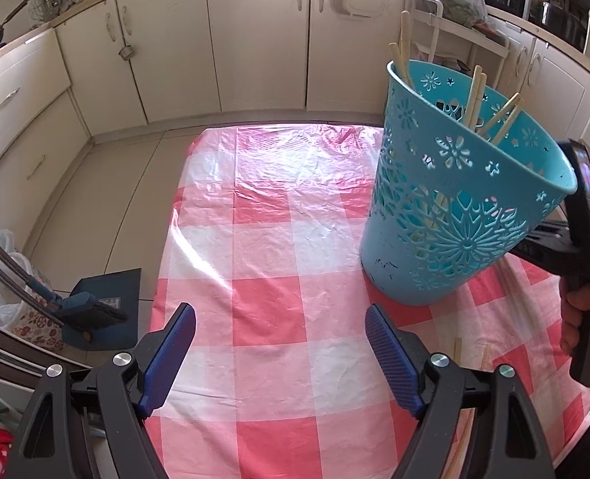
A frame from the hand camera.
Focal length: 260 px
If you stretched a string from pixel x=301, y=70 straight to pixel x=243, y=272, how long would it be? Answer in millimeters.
~980 millimeters
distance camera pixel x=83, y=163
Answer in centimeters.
~95.3 centimeters
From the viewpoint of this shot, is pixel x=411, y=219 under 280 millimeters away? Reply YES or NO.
YES
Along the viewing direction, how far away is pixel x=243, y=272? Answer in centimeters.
~21.1 centimeters
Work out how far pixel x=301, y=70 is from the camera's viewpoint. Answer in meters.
~0.889 meters
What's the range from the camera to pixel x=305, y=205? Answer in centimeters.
~25.8 centimeters
